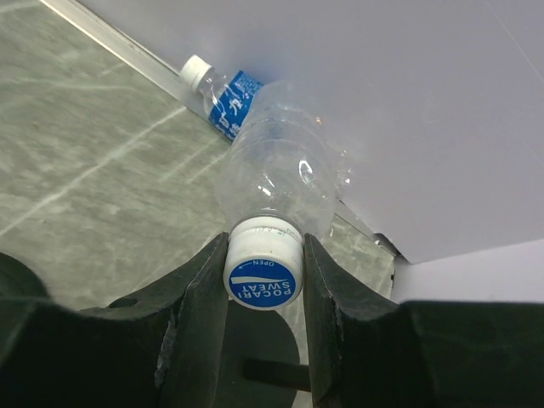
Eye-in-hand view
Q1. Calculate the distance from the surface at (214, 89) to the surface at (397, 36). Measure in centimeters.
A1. around 16.9 cm

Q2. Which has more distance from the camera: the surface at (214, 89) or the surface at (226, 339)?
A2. the surface at (214, 89)

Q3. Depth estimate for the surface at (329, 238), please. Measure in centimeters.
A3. around 39.9 cm

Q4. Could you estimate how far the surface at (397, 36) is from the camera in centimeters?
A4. around 26.1 cm

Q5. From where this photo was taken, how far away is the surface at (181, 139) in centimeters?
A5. around 33.0 cm

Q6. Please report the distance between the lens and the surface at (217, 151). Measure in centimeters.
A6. around 34.9 cm

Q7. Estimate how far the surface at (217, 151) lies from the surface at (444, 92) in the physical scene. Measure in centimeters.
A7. around 21.9 cm

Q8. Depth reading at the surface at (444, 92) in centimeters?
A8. around 28.1 cm

